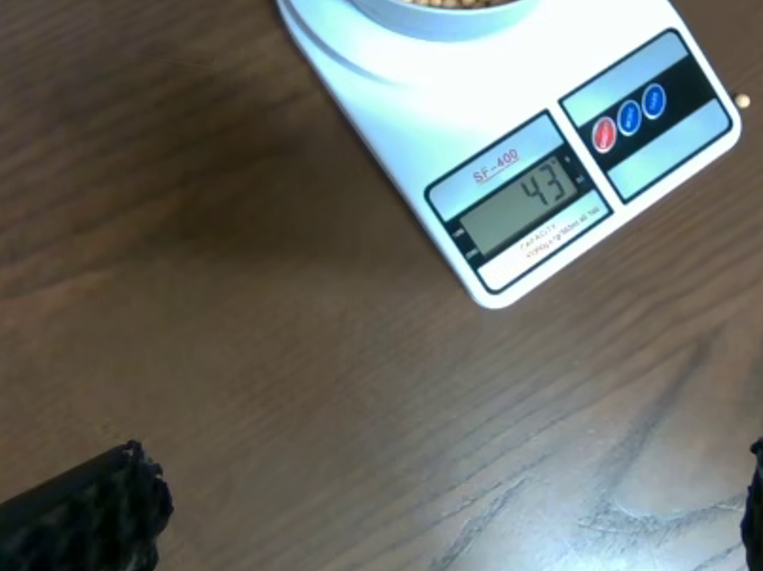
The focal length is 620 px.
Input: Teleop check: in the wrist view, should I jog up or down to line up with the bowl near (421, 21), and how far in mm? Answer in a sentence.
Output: Nudge it 57 mm up.
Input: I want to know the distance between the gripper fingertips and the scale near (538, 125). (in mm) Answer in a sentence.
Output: It measures 204 mm.
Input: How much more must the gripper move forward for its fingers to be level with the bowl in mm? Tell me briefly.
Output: About 166 mm along the axis.
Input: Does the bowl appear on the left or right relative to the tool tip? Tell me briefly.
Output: The bowl? left.
